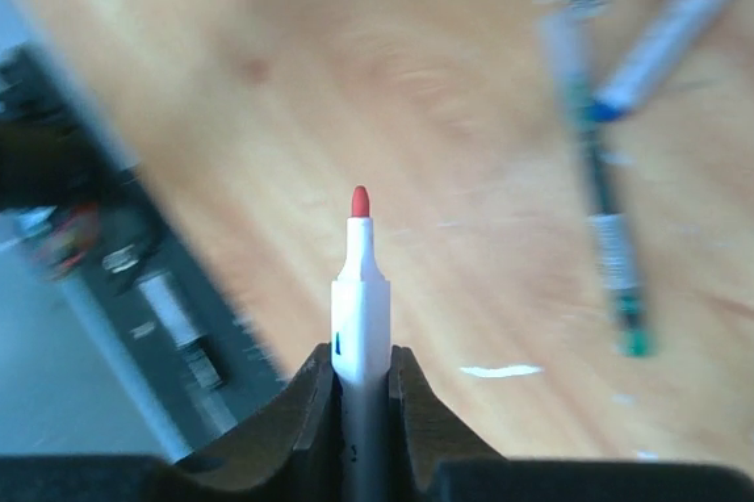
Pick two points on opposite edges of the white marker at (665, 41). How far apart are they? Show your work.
Real size ≈ 1.6 cm
Opposite edges: (647, 26), (680, 54)
Apparent size = √((680 - 647)² + (54 - 26)²) = 43 px
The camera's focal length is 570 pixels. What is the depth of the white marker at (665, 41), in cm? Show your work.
Distance from the camera = focal length · real size / apparent size = 570 · 1.6 / 43 = 21.2 cm
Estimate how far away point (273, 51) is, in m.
0.30
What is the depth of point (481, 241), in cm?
25.9
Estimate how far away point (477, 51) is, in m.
0.25
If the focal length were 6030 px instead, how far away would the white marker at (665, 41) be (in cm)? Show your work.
Distance from the camera = focal length · real size / apparent size = 6030 · 1.6 / 43 = 224.4 cm
